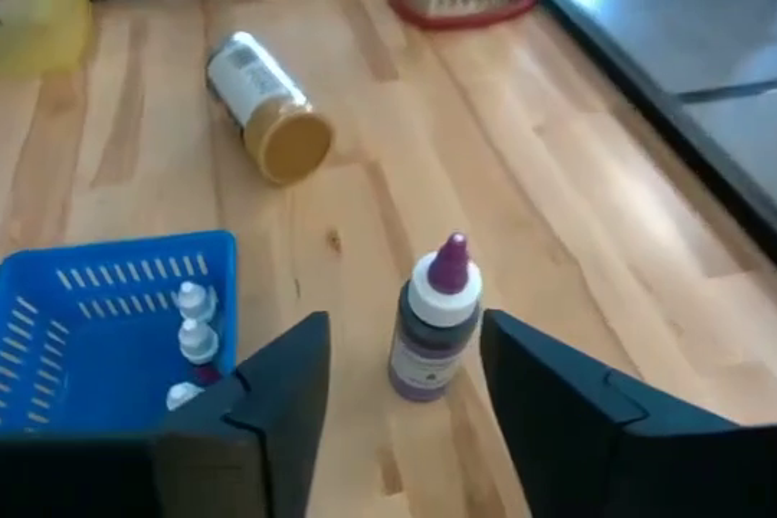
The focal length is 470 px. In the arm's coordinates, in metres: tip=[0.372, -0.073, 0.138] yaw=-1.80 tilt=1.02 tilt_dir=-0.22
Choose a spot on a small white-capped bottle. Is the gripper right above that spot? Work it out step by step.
Small white-capped bottle: at (199, 343)
Spot straight below the gripper: (400, 485)
Gap right in the picture ≈ -0.093 m
Gap up in the picture ≈ 0.051 m
Picture right, in the arm's axes = (cos(yaw), sin(yaw)) = (cos(-1.80), sin(-1.80)) = (-0.227, -0.974)
Picture up, in the arm's axes = (-sin(yaw), cos(yaw)) = (0.974, -0.227)
Move = gap right × picture right + gap up × picture up = -0.093 × (-0.227, -0.974) + 0.051 × (0.974, -0.227) = (0.071, 0.079) m
Goal = tip + move = (0.372, -0.073) + (0.071, 0.079) = (0.443, 0.006) m
Length of the move = √(0.071² + 0.079²) = 0.106 m
Lined up (within 0.02 m)? 0.106 ≥ 0.02, so no
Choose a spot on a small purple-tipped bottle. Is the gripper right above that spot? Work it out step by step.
Small purple-tipped bottle: at (442, 289)
Spot straight below the gripper: (400, 485)
Gap right in the picture ≈ 0.015 m
Gap up in the picture ≈ 0.046 m
Picture right, in the arm's axes = (cos(yaw), sin(yaw)) = (cos(-1.80), sin(-1.80)) = (-0.227, -0.974)
Picture up, in the arm's axes = (-sin(yaw), cos(yaw)) = (0.974, -0.227)
Move = gap right × picture right + gap up × picture up = 0.015 × (-0.227, -0.974) + 0.046 × (0.974, -0.227) = (0.041, -0.025) m
Goal = tip + move = (0.372, -0.073) + (0.041, -0.025) = (0.413, -0.098) m
Length of the move = √(0.041² + (-0.025)²) = 0.048 m
Lined up (within 0.02 m)? 0.048 ≥ 0.02, so no
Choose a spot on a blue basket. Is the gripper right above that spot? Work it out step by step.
Blue basket: at (72, 366)
Spot straight below the gripper: (400, 485)
Gap right in the picture ≈ -0.175 m
Gap up in the picture ≈ 0.057 m
Picture right, in the arm's axes = (cos(yaw), sin(yaw)) = (cos(-1.80), sin(-1.80)) = (-0.227, -0.974)
Picture up, in the arm's axes = (-sin(yaw), cos(yaw)) = (0.974, -0.227)
Move = gap right × picture right + gap up × picture up = -0.175 × (-0.227, -0.974) + 0.057 × (0.974, -0.227) = (0.095, 0.158) m
Goal = tip + move = (0.372, -0.073) + (0.095, 0.158) = (0.467, 0.085) m
Length of the move = √(0.095² + 0.158²) = 0.184 m
Lined up (within 0.02 m)? 0.184 ≥ 0.02, so no
